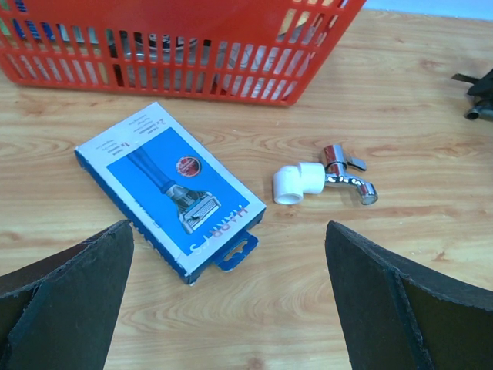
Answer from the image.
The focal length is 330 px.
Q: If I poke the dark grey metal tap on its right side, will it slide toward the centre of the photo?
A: Yes.
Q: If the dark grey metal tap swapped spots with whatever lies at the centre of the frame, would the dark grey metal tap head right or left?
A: Left.
